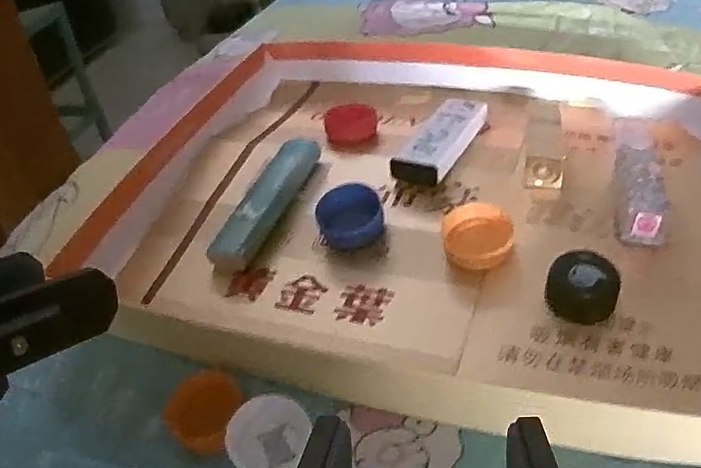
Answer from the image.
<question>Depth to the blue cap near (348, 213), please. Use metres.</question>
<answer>0.251 m</answer>
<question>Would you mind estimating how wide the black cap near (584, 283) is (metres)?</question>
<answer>0.029 m</answer>
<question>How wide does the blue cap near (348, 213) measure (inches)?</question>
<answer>1.1 in</answer>
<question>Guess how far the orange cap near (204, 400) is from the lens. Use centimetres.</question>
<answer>19.4 cm</answer>
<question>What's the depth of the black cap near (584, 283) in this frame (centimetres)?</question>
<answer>21.4 cm</answer>
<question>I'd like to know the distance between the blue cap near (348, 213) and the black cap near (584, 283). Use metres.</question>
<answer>0.107 m</answer>
